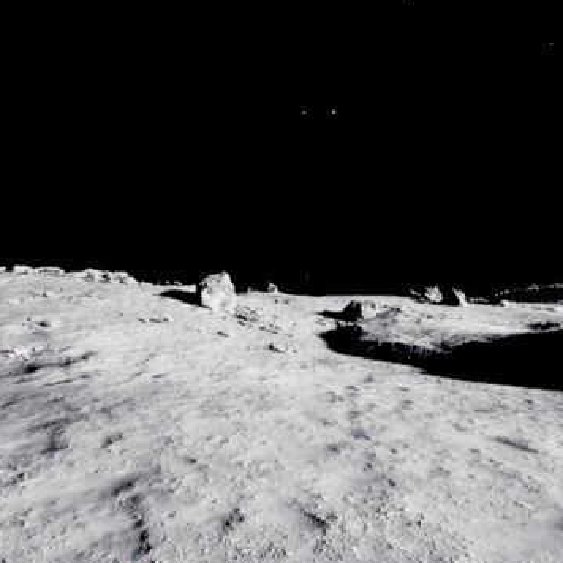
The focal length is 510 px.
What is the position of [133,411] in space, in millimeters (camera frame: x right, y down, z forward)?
(-3515, 3116, 11338)

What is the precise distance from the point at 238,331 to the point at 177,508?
28.5 m

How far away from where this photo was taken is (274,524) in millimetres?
5789

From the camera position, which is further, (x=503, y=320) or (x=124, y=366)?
(x=503, y=320)

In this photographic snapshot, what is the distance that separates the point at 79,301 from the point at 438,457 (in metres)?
33.8

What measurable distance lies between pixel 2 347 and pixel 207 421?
615 inches

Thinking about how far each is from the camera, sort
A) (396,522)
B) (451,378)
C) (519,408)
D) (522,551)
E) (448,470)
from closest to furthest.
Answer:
(522,551) → (396,522) → (448,470) → (519,408) → (451,378)

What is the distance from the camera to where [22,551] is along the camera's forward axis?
4800 millimetres

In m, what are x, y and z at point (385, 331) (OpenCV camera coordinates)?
(6.83, 3.71, 35.99)

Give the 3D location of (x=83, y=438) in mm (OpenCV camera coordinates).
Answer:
(-3830, 3040, 8980)

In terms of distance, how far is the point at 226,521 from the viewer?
5.81 m

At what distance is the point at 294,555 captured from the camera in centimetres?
507

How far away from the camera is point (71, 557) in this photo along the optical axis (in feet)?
15.6

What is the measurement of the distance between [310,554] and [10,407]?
943 centimetres

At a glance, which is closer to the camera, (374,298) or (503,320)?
(503,320)

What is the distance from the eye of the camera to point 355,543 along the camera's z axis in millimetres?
5439

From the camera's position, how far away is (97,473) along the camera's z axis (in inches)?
284

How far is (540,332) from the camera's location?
31.0 m

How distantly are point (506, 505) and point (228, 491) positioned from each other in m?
3.80

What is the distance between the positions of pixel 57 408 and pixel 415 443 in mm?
8130

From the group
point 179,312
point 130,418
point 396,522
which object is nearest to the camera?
point 396,522

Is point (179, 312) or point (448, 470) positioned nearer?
point (448, 470)

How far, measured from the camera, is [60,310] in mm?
33120
